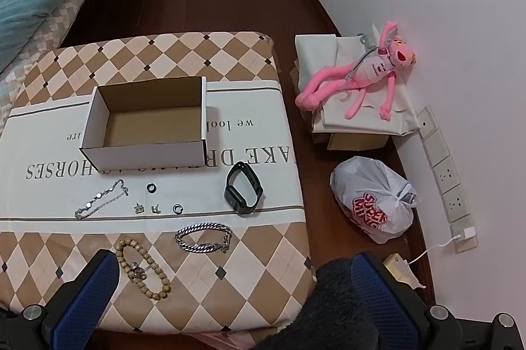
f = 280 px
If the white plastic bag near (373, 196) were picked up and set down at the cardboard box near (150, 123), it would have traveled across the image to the left.
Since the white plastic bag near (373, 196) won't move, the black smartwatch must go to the right in the image to meet it.
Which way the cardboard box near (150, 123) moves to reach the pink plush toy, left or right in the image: right.
